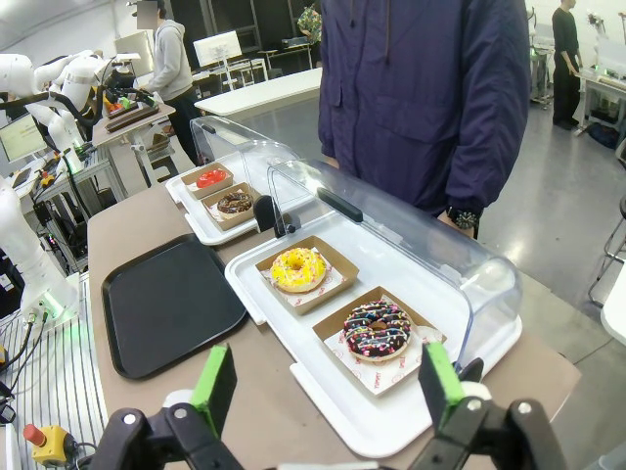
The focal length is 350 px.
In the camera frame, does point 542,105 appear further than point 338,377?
Yes

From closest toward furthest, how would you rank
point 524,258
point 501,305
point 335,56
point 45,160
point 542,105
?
point 501,305 < point 335,56 < point 524,258 < point 45,160 < point 542,105

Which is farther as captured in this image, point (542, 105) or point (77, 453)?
point (542, 105)

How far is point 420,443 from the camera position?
354 millimetres

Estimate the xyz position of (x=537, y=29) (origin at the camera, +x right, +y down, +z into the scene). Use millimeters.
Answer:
(3017, -2862, 3432)

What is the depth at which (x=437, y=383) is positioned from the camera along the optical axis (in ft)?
0.362

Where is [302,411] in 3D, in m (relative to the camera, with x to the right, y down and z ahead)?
(-0.014, 0.218, 0.420)

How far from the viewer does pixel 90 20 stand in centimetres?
350.5

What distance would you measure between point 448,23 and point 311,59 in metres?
5.161

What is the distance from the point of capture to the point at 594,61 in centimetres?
293.8

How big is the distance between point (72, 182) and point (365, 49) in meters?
1.710

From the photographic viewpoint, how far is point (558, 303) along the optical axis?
1324 mm

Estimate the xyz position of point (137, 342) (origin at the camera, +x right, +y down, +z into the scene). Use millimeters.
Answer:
(-311, 176, 554)

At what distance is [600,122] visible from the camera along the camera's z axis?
257.6 centimetres

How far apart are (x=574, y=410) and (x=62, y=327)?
1660mm

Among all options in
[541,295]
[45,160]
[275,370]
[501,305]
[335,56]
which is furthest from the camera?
[45,160]

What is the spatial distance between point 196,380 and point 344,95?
59.5 centimetres

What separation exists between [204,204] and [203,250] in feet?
0.578

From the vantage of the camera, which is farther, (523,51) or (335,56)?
(335,56)

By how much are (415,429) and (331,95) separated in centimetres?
65.3

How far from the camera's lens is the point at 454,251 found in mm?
369

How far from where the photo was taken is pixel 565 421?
0.870m

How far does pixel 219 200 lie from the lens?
0.845m
